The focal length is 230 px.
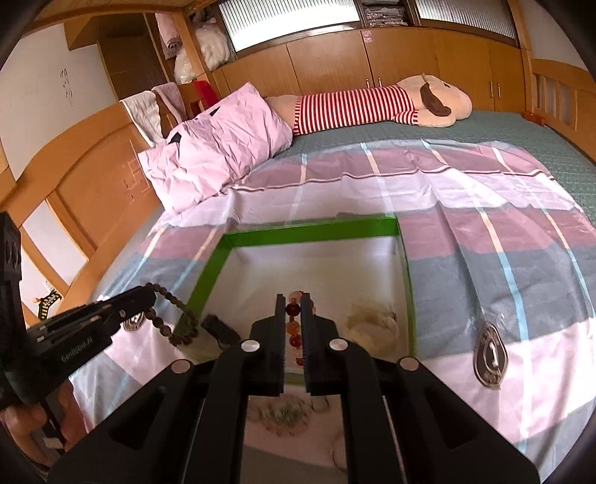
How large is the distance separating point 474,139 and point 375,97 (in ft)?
1.475

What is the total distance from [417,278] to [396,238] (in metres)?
0.066

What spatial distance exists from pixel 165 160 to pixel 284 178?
0.425 m

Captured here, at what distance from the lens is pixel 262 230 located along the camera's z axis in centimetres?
35.1

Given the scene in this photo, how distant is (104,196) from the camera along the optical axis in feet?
1.709

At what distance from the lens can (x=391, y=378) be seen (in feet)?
0.204

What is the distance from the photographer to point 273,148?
76.7 cm

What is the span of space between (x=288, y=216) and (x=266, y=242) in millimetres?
140

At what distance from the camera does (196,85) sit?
89.5 centimetres

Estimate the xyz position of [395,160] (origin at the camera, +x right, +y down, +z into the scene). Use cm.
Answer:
(27.6, -22.5, 55.0)

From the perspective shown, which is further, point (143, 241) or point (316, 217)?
point (143, 241)

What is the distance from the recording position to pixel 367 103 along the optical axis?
0.801 m

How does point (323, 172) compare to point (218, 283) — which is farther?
point (323, 172)

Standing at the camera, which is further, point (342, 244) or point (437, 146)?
point (437, 146)

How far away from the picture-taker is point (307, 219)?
46.5cm

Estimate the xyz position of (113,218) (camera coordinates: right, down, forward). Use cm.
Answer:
(-56.9, -7.9, 55.9)

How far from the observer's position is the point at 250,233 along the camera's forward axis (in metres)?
0.360

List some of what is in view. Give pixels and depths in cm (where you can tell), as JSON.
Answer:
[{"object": "dark brown wooden bead bracelet", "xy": [174, 317]}, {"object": "plaid bed sheet", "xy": [484, 238], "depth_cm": 28.7}]
